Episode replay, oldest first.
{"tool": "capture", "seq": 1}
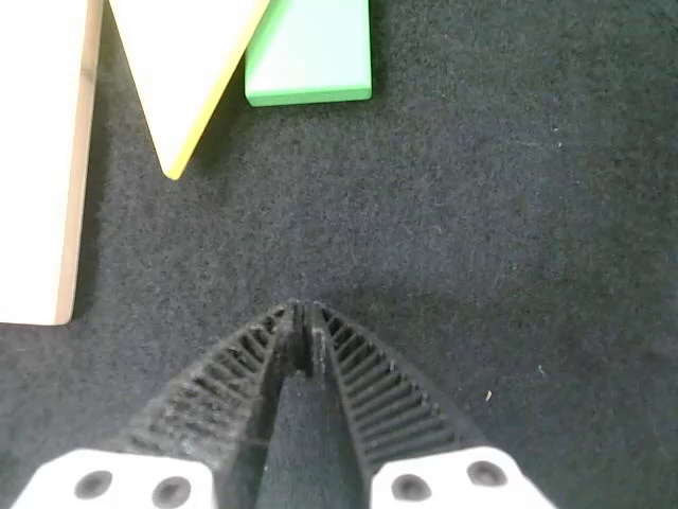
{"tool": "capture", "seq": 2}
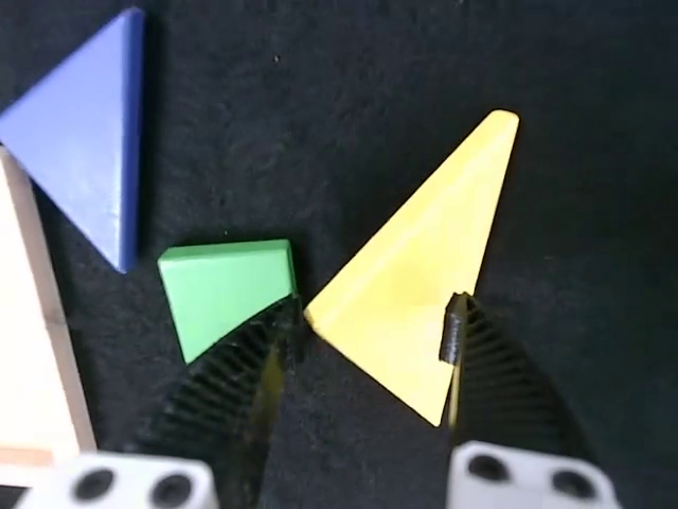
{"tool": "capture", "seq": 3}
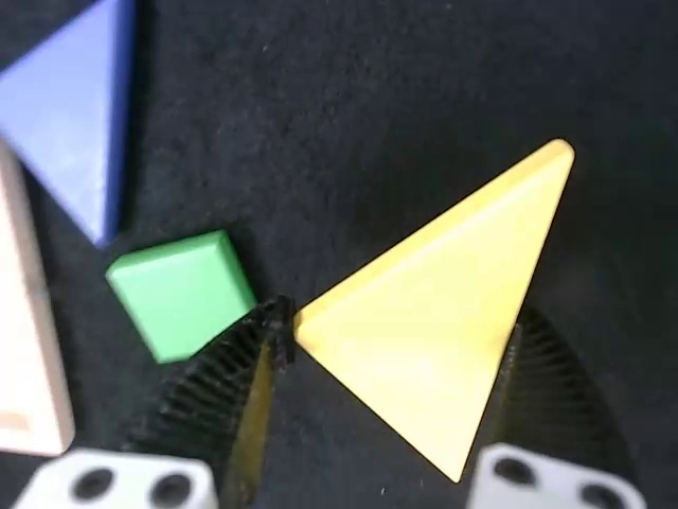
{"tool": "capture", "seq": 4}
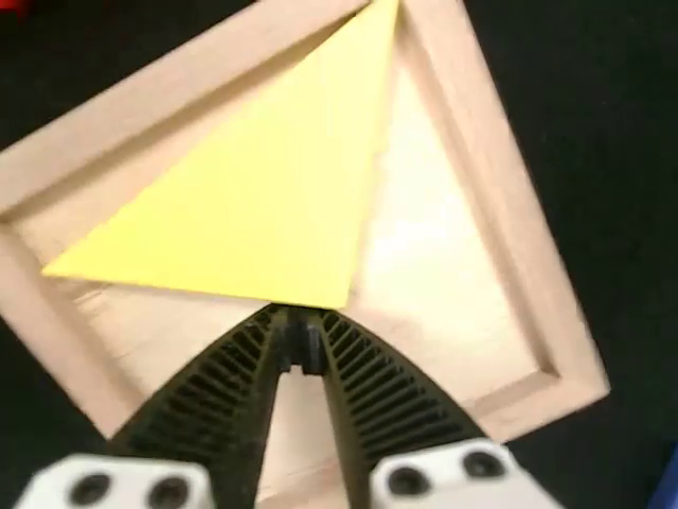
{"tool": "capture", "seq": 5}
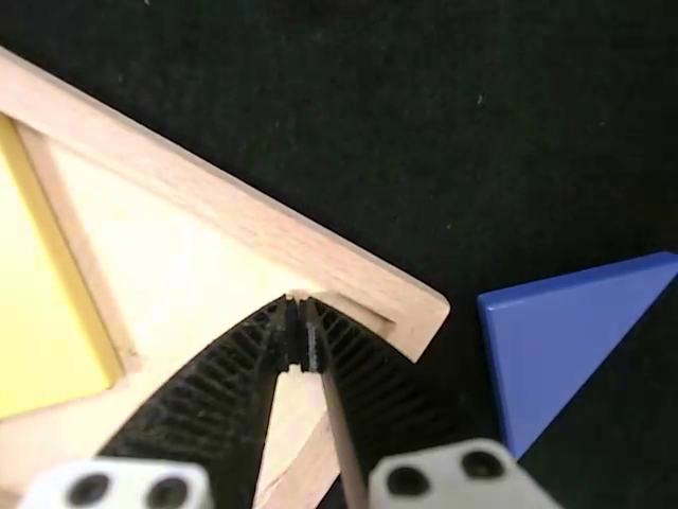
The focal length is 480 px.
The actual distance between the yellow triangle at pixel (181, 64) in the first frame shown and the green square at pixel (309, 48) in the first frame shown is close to 3.7 cm.
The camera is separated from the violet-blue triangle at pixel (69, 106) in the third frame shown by 11.5 cm.
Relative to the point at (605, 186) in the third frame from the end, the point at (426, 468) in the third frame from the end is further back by 5.0 cm.
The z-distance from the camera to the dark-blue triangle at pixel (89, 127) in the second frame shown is 11.1 cm.
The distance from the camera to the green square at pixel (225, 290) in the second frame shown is 12.7 cm.
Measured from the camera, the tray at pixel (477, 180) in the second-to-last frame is 11.6 cm away.
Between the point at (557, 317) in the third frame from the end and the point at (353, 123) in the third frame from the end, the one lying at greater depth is the point at (557, 317) in the third frame from the end.
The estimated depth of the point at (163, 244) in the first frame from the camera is 14.5 cm.
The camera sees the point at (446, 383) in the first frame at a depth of 13.9 cm.
